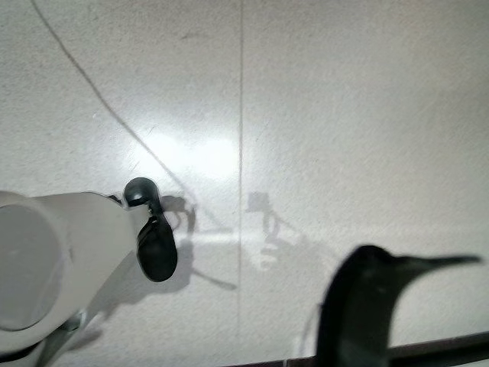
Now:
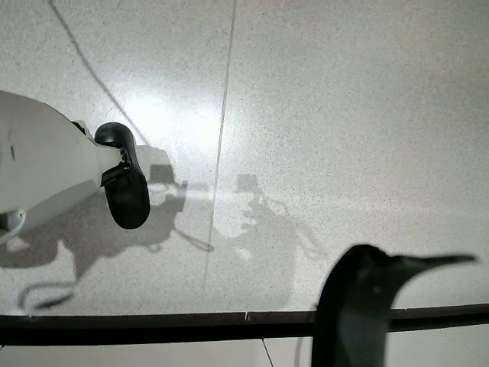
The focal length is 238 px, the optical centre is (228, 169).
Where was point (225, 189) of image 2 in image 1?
[249, 229]
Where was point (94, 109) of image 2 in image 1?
[121, 167]
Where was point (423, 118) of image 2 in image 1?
[441, 137]
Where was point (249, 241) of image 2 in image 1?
[280, 281]
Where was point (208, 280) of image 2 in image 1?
[244, 325]
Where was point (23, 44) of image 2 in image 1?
[52, 116]
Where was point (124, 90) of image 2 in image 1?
[148, 146]
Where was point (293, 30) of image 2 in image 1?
[299, 70]
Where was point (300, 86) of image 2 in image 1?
[312, 121]
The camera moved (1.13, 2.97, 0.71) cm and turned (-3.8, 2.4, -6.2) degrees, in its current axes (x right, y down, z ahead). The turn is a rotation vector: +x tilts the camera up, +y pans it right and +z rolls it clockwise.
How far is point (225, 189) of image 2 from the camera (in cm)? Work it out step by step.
Match in image 1: (249, 229)
Lens distortion: small
Corrected for the turn = (249, 229) rotated by (3.8, -2.4, 6.2) degrees = (233, 214)
Shift in y = 214 - 189 = 25 px
Pixels from centre = 214 - 169 = 45 px
Depth = (focal length * move down - pixels from centre * move ahead) / shift = (238 * 2.97 - 45 * 0.71) / 25 = (706.86 - 31.95) / 25 = 674.91 / 25 = 27.0 cm
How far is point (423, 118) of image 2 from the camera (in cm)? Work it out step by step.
Match in image 1: (441, 137)
Lens distortion: too large to triangulate
Depth ≈ 29.9 cm
